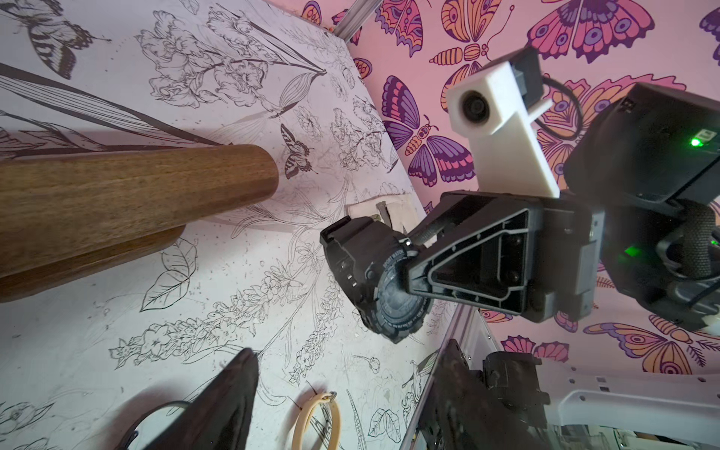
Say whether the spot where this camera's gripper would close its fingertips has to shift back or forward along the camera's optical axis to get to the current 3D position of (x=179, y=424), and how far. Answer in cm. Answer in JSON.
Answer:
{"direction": "back", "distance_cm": 3.4}

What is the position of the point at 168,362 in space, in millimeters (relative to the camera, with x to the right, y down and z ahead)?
(-144, 107, 203)

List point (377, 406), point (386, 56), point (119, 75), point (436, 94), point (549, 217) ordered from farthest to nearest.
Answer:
point (386, 56), point (436, 94), point (377, 406), point (119, 75), point (549, 217)

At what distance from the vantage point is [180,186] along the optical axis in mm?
173

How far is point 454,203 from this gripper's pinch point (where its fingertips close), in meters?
0.131

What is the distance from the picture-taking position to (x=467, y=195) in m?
0.182

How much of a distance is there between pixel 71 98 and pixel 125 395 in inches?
9.15

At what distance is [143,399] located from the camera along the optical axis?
0.185 metres

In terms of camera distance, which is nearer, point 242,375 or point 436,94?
point 242,375

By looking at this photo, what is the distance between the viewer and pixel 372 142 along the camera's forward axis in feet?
1.943

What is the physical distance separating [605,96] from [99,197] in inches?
27.89

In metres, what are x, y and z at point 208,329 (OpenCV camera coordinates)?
(-0.127, 0.093, 0.230)

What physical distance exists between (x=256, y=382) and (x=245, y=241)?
207 mm

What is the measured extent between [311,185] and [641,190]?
339 millimetres

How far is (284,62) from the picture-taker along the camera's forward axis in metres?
0.452

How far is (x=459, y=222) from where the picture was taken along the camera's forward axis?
7.10 inches

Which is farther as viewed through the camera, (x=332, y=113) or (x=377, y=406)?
(x=332, y=113)

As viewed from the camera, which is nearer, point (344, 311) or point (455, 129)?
point (455, 129)

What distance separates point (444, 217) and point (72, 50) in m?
0.353

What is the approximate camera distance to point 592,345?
0.567m

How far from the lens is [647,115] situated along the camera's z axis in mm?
153

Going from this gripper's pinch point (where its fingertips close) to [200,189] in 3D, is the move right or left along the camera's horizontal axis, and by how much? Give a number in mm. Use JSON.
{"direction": "left", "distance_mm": 107}

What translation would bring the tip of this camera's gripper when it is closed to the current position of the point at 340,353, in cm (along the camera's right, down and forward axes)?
(-1.0, 10.8, 22.8)

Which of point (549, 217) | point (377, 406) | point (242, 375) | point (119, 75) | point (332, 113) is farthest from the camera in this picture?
point (332, 113)

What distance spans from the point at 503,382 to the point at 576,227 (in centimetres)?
32.0

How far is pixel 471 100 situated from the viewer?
158 mm

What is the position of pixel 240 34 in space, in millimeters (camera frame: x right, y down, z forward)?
(-168, -274, 397)
